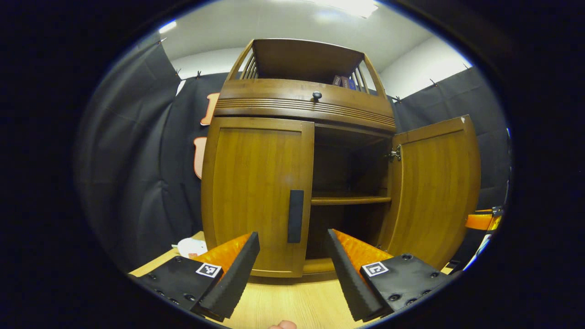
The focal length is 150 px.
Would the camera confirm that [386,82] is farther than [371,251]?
Yes

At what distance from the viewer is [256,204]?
1.141ft

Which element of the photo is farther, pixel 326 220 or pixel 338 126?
pixel 326 220

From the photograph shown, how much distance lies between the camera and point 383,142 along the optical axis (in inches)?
16.21

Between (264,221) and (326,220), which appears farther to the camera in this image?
(326,220)

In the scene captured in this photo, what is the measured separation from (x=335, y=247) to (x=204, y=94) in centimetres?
118.8

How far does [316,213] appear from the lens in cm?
67.8

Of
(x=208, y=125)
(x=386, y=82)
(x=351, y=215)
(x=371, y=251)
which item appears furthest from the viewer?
(x=386, y=82)

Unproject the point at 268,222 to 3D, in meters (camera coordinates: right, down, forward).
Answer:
(-0.059, 0.164, 0.346)

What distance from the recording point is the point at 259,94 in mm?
368

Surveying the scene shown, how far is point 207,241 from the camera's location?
0.324m

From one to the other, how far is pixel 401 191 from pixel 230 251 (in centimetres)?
41.0

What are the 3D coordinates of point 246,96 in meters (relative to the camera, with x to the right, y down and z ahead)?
(-0.130, -0.230, 0.365)

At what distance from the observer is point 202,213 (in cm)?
32.8

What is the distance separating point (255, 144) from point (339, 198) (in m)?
0.276

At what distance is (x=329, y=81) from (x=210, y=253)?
102.6 cm

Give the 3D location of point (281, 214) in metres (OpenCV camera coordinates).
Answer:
(-0.026, 0.137, 0.349)

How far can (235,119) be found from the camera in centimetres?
35.1

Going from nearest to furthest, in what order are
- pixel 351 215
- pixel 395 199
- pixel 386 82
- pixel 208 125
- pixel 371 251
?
pixel 371 251 → pixel 395 199 → pixel 351 215 → pixel 208 125 → pixel 386 82

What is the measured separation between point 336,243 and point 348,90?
1.549 feet

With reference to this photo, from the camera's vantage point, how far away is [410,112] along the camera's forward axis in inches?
35.55

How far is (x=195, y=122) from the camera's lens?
79.4 cm

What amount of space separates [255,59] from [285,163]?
0.764 metres
